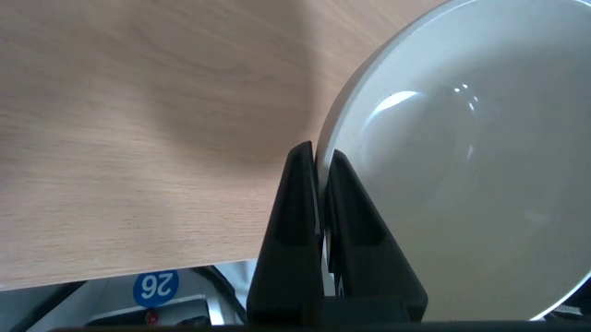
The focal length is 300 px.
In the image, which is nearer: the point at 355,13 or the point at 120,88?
the point at 120,88

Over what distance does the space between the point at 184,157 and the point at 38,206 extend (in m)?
0.054

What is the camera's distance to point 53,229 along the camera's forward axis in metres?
0.105

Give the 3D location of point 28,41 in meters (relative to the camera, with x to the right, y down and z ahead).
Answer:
(-0.089, -0.043, 0.099)

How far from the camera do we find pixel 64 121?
0.106m

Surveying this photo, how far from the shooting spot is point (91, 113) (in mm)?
111

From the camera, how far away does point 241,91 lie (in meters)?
0.155

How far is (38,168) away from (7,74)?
0.103 feet

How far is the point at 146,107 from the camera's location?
0.124 meters

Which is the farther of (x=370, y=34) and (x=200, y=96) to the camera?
(x=370, y=34)

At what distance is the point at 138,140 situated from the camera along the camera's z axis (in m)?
0.122

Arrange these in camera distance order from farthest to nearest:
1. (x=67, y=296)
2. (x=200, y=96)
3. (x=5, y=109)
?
1. (x=67, y=296)
2. (x=200, y=96)
3. (x=5, y=109)

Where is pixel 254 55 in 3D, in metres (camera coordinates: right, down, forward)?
(-0.022, -0.060, 0.159)

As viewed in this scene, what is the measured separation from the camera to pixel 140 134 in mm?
123

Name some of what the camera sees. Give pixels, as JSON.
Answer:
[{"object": "bowl", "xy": [462, 158]}]

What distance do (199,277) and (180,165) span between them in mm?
618

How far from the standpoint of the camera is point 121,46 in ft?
0.387

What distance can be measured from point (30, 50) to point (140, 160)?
0.164 ft
